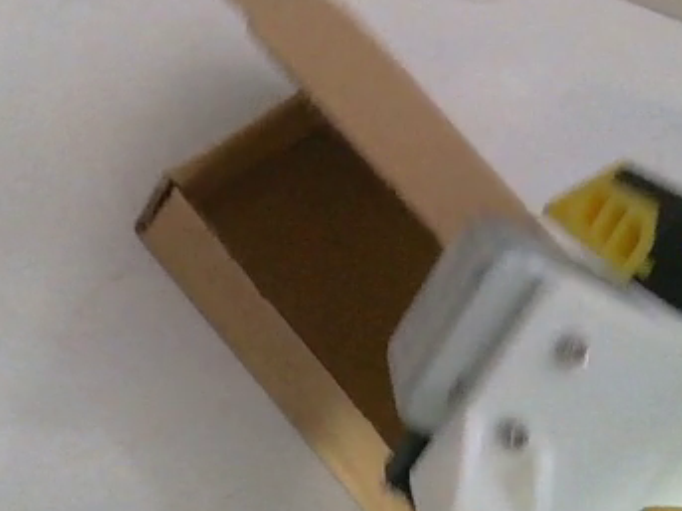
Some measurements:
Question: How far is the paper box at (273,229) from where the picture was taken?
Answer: Roughly 0.397 m from the viewpoint.

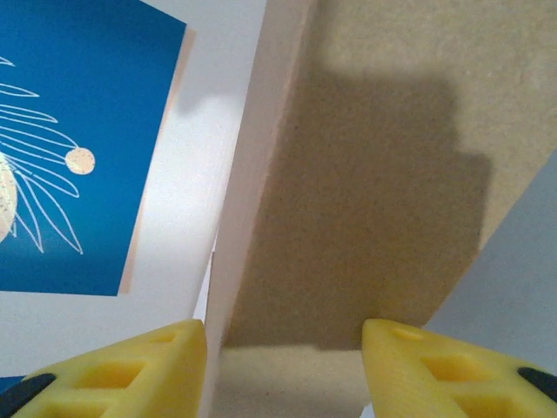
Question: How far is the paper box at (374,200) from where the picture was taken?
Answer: Roughly 0.071 m from the viewpoint.

